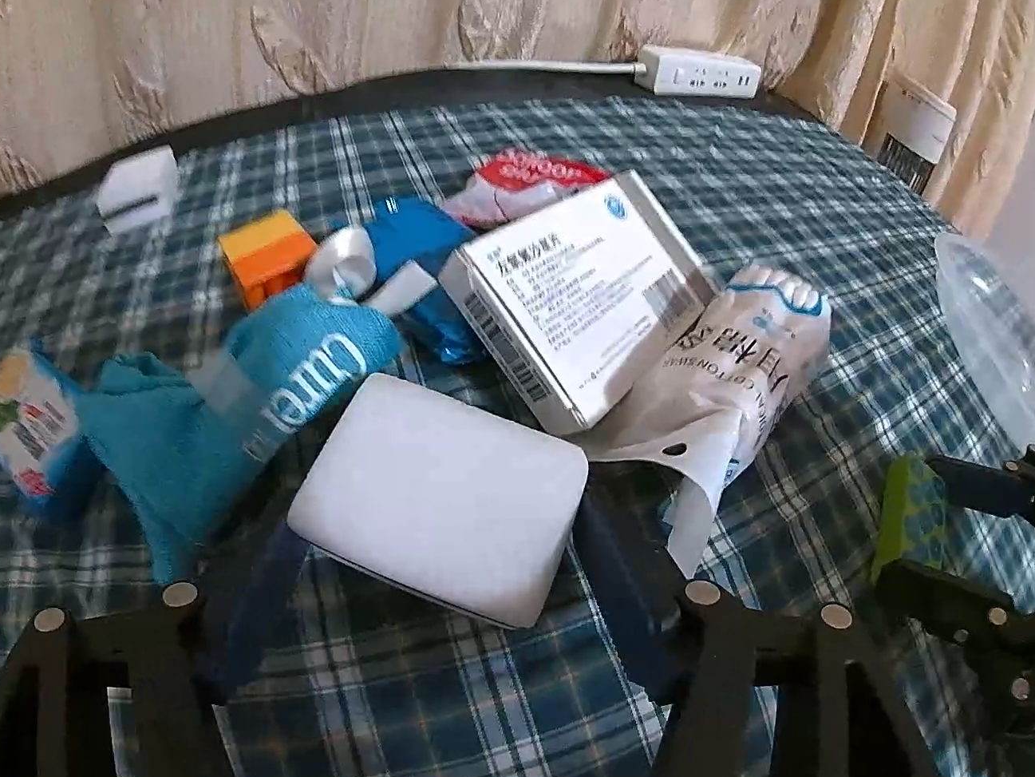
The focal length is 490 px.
**Question:** In a horizontally flipped copy of this photo, is the white sponge block near (452,501) to the right or left of the orange block near (266,252)?
**Answer:** Left

**Question:** Scanning the photo from the right edge inward, does the orange block near (266,252) show up later than the white sponge block near (452,501)?
**Answer:** Yes

**Question:** Were the two exactly the same model, which would appear tinier in this gripper's view, the white sponge block near (452,501) or the orange block near (266,252)?
**Answer:** The orange block

